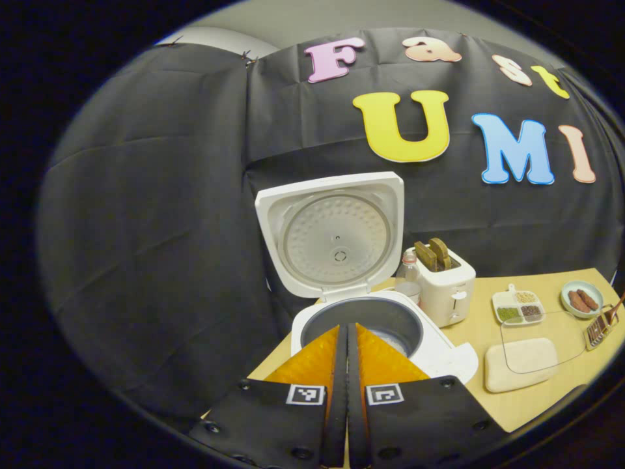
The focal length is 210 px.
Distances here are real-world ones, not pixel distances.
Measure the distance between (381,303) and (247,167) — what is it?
88.4 centimetres

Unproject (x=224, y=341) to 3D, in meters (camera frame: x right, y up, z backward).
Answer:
(-0.381, -0.485, -0.698)

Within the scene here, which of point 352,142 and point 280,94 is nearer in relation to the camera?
point 352,142

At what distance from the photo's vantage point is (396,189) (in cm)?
33.8

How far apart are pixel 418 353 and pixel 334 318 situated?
205 mm

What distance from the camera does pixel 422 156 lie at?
0.62m

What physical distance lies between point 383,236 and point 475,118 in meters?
0.67

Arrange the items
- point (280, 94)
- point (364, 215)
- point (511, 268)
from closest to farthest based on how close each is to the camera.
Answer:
point (364, 215) → point (511, 268) → point (280, 94)

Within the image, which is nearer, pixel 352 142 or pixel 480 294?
pixel 480 294

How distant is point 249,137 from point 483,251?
3.959 feet

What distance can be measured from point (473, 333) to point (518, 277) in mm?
393

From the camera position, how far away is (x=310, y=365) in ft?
0.29

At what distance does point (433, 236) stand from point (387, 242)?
1.378 ft

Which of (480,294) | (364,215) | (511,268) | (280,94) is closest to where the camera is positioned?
(364,215)

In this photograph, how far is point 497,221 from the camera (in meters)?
0.55

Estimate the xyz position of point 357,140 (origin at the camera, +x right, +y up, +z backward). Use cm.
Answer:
(15.8, 41.3, -71.1)

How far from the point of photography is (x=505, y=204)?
0.51 metres

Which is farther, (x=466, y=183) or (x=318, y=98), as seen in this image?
(x=318, y=98)

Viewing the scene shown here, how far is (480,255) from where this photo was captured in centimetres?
61.3

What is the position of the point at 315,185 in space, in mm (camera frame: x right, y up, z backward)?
(3, 91, -336)

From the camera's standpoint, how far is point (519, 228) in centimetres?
50.2

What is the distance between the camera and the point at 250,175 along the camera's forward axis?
0.93 meters

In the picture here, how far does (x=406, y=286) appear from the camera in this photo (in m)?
0.46
